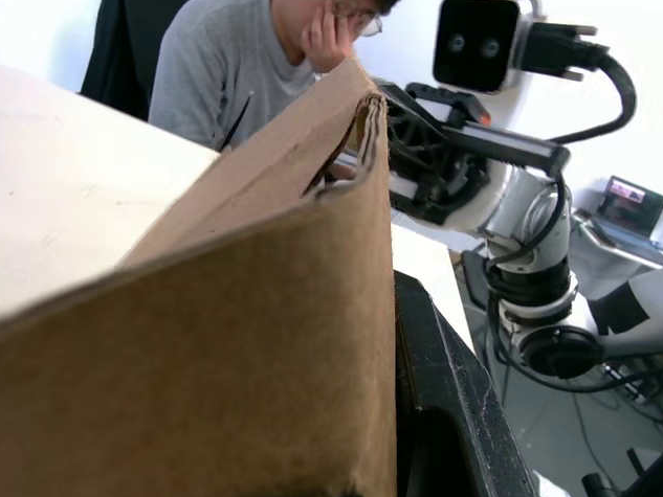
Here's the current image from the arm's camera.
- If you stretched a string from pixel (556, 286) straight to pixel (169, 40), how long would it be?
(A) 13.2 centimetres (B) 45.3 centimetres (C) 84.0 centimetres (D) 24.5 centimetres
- (C) 84.0 centimetres
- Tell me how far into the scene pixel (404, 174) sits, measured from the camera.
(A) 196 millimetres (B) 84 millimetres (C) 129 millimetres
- (A) 196 millimetres
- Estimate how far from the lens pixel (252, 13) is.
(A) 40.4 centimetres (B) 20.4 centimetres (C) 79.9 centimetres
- (C) 79.9 centimetres
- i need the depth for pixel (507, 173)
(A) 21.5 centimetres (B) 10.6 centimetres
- (A) 21.5 centimetres
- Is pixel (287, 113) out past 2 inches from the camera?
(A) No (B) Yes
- (B) Yes
